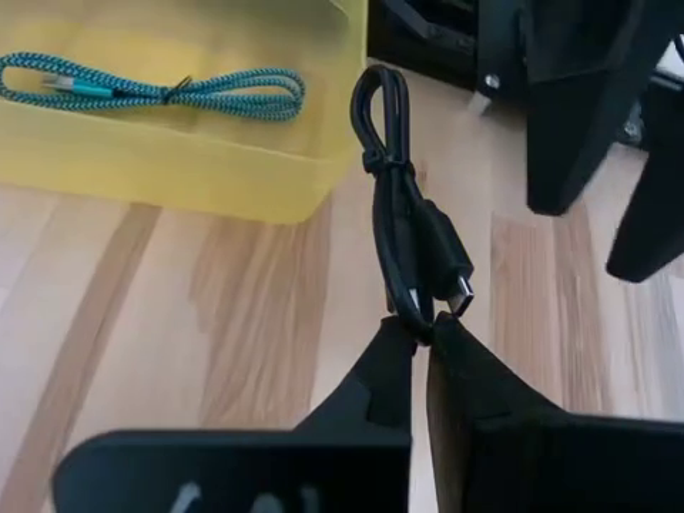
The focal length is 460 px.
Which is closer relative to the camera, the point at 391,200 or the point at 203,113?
the point at 391,200

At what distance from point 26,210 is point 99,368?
7.7 cm

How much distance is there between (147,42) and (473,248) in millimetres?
204

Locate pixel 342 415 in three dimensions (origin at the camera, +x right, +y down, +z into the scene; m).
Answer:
(0.000, 0.021, 0.061)

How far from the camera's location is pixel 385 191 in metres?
0.12

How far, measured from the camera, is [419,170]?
25.7 centimetres

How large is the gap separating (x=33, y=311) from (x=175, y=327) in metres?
0.05

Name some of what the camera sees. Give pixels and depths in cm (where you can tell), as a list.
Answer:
- teal cable (134,87)
- black cable (402,200)
- yellow tray (185,157): 18.3 cm

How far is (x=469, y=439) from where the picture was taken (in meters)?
0.06

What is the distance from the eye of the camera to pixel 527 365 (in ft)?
0.74

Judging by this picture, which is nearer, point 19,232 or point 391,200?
point 391,200

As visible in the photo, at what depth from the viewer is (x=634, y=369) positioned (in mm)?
239

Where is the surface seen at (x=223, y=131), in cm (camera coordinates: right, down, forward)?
(-6.0, -6.4, 23.7)

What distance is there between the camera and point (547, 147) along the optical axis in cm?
11.0

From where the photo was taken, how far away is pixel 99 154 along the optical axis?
18.4cm

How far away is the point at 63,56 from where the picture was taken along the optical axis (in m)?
0.23

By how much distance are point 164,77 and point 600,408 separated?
11.01 inches
